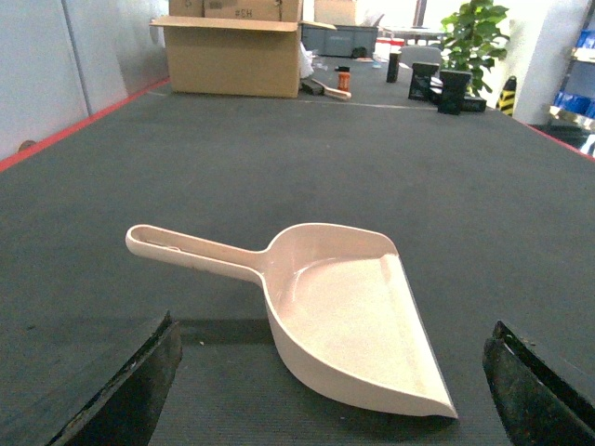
Question: the depth at the point at (344, 151)? I need it in cm. Digits only.
Answer: 88.2

Question: Please give distance of the tray located at (344, 317) from the point at (102, 281). I need it in cm. Digits only.
Answer: 27.8

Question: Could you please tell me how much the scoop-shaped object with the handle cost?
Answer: I can't tell its price from the photo.

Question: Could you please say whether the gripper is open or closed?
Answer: It is open.

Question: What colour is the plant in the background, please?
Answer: Green.

Question: Say the depth of the point at (165, 119). I need it in cm. Digits only.
Answer: 105.3

Question: What's the depth of the tray located at (344, 317) in this frame? I need it in cm. Digits only.
Answer: 39.2

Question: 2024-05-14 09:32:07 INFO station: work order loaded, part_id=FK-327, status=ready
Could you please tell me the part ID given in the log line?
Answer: FK-327

